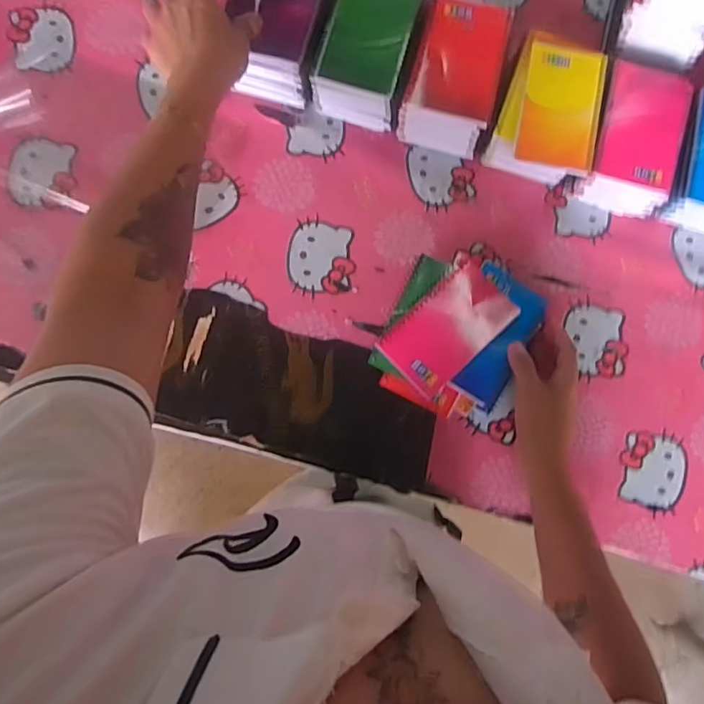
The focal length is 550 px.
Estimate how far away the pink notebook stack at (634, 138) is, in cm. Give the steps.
Edges: (659, 69), (616, 214)
Physical size ~ 16.8 cm
Size in the image = sqrt((659 - 616)**2 + (214 - 69)**2) = 151 px
Depth = focal length * physical size / size in the image = 550 * 16.8 / 151 = 61.2 cm
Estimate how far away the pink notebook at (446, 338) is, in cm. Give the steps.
Edges: (493, 282), (397, 378)
Physical size ~ 14.0 cm
Size in the image = sqrt((493 - 397)**2 + (378 - 282)**2) = 136 px
Depth = focal length * physical size / size in the image = 550 * 14.0 / 136 = 56.6 cm
